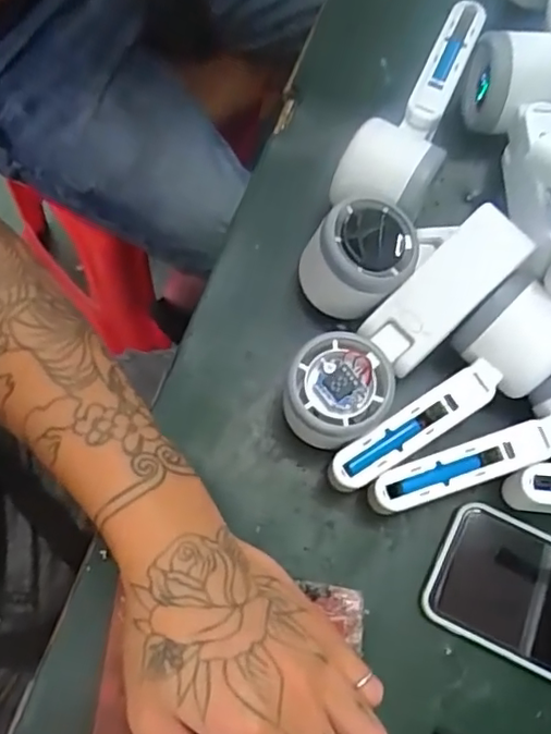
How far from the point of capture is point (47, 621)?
480 mm

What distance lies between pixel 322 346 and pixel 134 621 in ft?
0.571

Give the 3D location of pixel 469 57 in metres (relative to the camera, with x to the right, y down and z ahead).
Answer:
(0.126, -0.200, 0.448)

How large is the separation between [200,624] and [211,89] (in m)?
0.753

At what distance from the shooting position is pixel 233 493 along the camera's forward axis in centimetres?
38.5

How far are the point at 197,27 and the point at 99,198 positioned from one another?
300 mm

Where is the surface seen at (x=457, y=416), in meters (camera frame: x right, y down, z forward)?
(0.101, 0.029, 0.361)

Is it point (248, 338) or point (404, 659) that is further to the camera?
point (248, 338)

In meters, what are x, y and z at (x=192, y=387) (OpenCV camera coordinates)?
(-0.054, 0.014, 0.412)

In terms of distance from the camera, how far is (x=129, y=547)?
11.38 inches

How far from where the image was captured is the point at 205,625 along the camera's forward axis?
26.8 centimetres

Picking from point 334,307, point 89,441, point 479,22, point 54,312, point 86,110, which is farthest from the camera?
point 86,110

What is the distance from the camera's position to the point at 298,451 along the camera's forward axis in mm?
395

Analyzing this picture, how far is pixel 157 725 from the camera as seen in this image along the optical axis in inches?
10.34

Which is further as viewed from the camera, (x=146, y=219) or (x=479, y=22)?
(x=146, y=219)

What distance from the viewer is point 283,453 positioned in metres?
0.394

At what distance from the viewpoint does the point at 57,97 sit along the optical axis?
632mm

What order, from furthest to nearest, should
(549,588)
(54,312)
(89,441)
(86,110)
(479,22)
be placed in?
1. (549,588)
2. (86,110)
3. (479,22)
4. (54,312)
5. (89,441)

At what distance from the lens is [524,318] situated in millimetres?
373

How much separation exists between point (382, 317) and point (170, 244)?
36.0cm

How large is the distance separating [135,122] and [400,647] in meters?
0.530

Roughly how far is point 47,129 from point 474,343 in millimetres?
475
